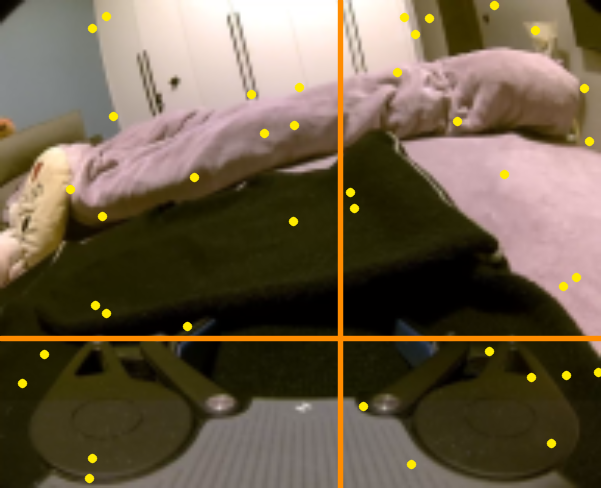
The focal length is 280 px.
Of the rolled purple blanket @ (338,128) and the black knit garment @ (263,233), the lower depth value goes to the black knit garment.
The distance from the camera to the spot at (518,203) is 0.20 m.
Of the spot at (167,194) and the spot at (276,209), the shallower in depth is the spot at (276,209).
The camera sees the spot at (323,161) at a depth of 0.43 m.
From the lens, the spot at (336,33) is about 1.50 m away.
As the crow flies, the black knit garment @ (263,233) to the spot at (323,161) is 0.24 m.
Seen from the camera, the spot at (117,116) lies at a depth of 1.82 m.
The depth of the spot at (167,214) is 0.36 m.
